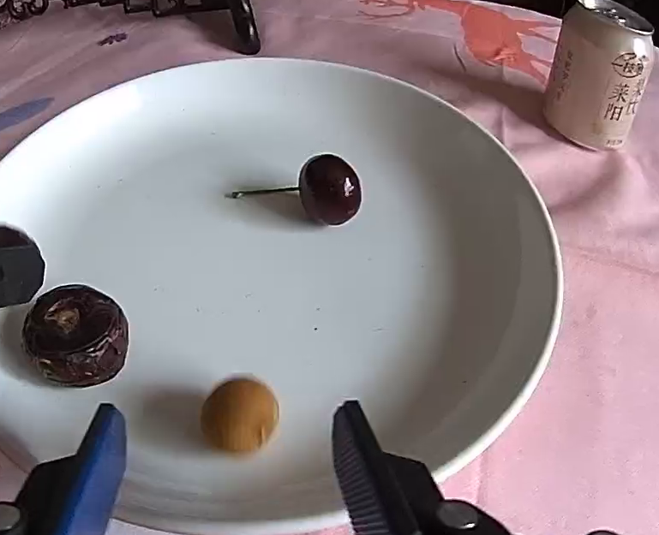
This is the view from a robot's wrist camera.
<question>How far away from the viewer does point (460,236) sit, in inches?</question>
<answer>Roughly 9.2 in.</answer>
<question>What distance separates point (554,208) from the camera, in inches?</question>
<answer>Depth: 10.3 in.</answer>
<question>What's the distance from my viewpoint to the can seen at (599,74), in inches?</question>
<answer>Looks like 10.9 in.</answer>
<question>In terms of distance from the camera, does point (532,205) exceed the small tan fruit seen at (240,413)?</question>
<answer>yes</answer>
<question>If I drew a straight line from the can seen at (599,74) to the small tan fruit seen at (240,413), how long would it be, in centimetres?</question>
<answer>About 27.9 cm apart.</answer>
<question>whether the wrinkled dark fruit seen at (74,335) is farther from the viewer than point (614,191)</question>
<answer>no</answer>
